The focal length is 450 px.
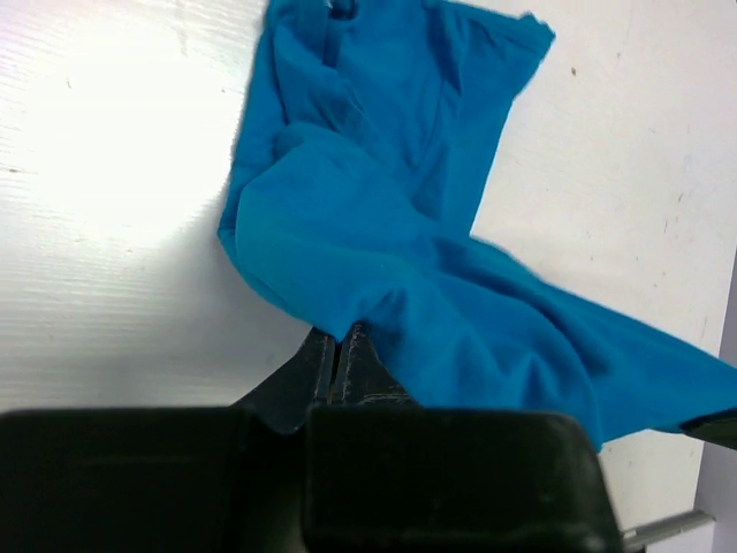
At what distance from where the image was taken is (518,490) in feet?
0.101

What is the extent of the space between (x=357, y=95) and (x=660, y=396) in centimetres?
23.5

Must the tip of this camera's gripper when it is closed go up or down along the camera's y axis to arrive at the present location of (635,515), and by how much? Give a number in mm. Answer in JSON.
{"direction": "down", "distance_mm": 276}

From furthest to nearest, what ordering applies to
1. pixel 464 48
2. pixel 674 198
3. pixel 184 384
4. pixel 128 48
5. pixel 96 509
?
1. pixel 674 198
2. pixel 464 48
3. pixel 184 384
4. pixel 128 48
5. pixel 96 509

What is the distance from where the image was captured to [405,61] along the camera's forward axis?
31.2 centimetres

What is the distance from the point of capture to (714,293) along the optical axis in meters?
0.601

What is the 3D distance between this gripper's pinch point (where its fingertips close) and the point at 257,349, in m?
0.159

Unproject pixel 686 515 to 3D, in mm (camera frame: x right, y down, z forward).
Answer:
(465, 333, 636)

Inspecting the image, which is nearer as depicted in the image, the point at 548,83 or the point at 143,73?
the point at 143,73

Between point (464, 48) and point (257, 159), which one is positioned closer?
point (257, 159)

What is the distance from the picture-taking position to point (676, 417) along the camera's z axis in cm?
17.4

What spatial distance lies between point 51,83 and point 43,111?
15mm

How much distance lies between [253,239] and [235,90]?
11.1cm

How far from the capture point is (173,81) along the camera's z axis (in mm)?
253

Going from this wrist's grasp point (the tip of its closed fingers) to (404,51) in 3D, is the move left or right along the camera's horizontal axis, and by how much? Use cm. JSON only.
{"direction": "right", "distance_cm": 3.7}

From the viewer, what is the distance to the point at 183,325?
26.9 cm

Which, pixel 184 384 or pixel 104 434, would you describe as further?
pixel 184 384

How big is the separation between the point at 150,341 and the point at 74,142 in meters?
0.114

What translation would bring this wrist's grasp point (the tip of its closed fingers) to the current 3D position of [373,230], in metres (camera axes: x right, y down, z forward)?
(0.014, -0.046, 0.117)

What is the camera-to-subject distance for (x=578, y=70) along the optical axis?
1.388 ft

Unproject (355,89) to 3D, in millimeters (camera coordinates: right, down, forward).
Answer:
(-3, -123, 290)

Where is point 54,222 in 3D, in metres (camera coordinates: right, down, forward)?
(-0.158, -0.030, 0.232)

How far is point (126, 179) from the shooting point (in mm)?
246

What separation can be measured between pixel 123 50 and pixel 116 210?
0.085 m

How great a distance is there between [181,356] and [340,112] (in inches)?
7.05

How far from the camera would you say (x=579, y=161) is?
0.435m

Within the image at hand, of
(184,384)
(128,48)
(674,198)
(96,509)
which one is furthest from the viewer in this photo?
(674,198)
